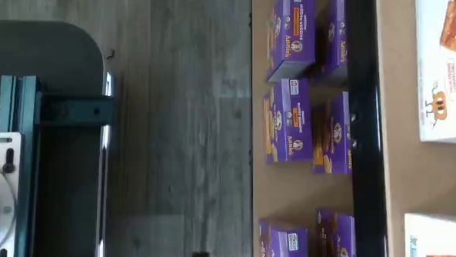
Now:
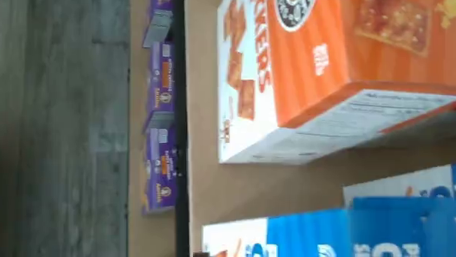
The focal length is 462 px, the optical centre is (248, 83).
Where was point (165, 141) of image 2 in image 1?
[297, 92]
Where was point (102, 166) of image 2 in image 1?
[225, 112]
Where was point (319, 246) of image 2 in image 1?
out of view
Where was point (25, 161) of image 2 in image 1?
[154, 104]
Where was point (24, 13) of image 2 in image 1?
out of view
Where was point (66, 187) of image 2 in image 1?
[192, 130]
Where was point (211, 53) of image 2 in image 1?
[407, 5]
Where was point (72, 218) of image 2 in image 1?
[199, 161]
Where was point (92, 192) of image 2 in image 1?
[216, 137]
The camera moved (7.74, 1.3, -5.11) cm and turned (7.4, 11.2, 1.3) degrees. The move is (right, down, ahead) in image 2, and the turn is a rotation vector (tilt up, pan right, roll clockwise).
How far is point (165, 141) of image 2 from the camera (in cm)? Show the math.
Match in image 1: (297, 92)
Lens distortion: small
With the camera's turn undone = (297, 92) rotated by (-7.4, -11.2, -1.3) degrees = (207, 152)
Disparity in x = 207 - 165 = 42 px
Pixels from centre = 207 - 248 = -41 px
Depth = (focal length * move right - pixels from centre * move ahead) / disparity = (462 * 7.74 - (-41) * (-5.11)) / 42 = (3575.88 - 209.51) / 42 = 3366.37 / 42 = 80.2 cm
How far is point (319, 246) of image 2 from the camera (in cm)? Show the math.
Match in image 1: out of view, so can't triangulate
Estimated depth ≈ 18.1 cm
